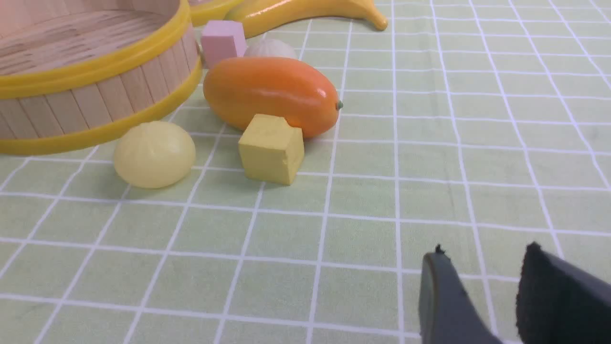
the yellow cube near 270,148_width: 51 mm
